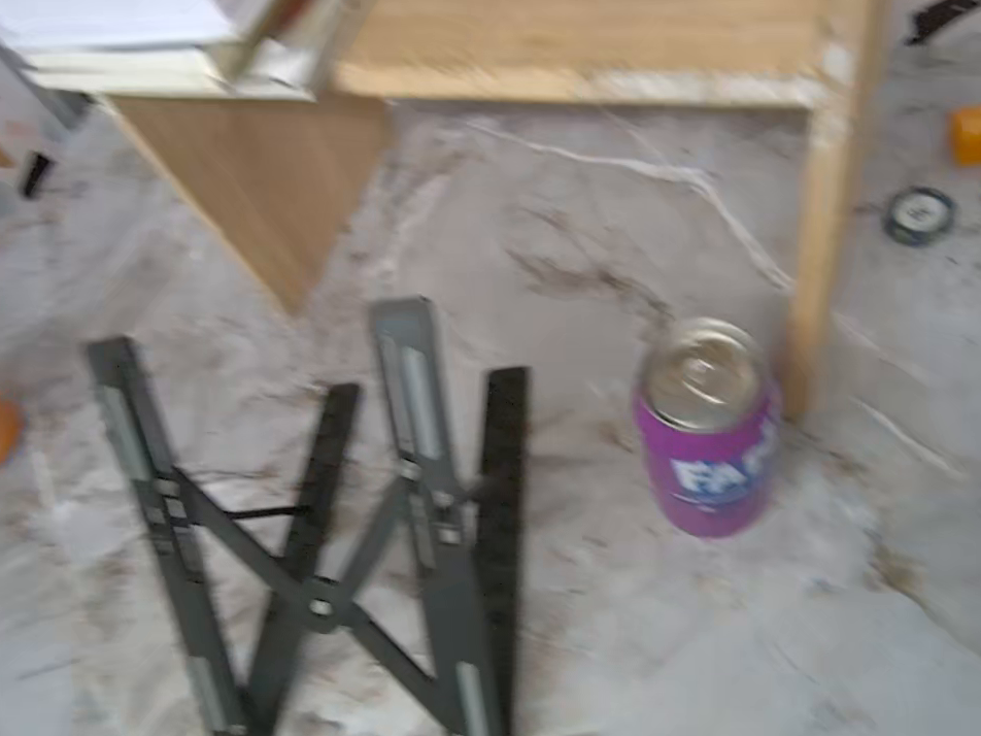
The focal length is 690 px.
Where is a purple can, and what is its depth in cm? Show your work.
Position in the image: (708, 398)
Endpoints: (638, 428), (777, 428)
Apparent size = 777 − 638 = 139 px
Physical size ≈ 6.0 cm
Distance = focal length × physical size ÷ apparent size = 690 × 6.0 ÷ 139 = 29.8 cm
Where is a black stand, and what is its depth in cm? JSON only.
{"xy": [467, 557], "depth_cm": 32.3}
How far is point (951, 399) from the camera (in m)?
0.388
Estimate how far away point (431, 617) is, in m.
0.335
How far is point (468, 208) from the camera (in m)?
0.545
